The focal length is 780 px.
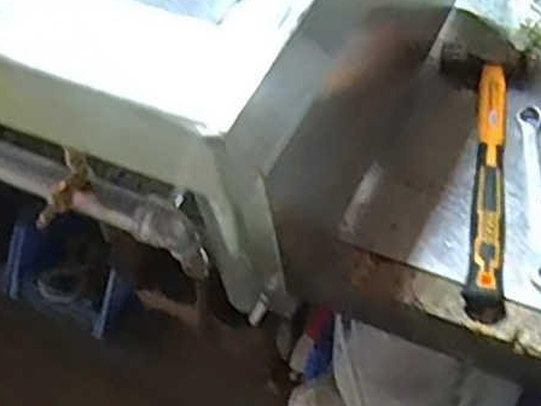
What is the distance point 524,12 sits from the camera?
0.873 metres

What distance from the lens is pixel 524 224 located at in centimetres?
70.8

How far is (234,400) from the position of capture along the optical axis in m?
1.288

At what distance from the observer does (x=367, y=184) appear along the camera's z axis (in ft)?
2.487

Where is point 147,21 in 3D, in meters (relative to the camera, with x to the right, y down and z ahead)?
(-0.075, -0.111, 0.484)

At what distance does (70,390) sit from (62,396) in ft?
0.066

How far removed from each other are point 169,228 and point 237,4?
22.3 centimetres

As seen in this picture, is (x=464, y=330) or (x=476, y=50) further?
(x=476, y=50)

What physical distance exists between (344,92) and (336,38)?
0.269ft

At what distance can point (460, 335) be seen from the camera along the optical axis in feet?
2.209

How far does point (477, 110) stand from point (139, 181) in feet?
1.209

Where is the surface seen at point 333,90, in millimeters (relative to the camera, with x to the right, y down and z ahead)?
(66, -117, 807)

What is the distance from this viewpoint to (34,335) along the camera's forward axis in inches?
53.61

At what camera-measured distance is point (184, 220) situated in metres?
0.643

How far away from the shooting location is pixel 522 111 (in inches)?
31.05

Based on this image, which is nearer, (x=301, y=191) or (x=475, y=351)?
(x=475, y=351)

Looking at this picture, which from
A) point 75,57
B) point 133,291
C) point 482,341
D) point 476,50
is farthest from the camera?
point 133,291

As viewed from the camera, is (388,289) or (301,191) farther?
(301,191)

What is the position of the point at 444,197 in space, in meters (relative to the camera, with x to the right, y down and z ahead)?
(0.168, -0.005, 0.745)

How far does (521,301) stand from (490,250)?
0.051m

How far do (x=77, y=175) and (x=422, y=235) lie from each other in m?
0.316

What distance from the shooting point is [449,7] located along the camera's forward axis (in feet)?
2.887

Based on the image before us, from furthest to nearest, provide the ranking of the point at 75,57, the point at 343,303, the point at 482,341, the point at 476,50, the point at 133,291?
the point at 133,291
the point at 476,50
the point at 343,303
the point at 482,341
the point at 75,57
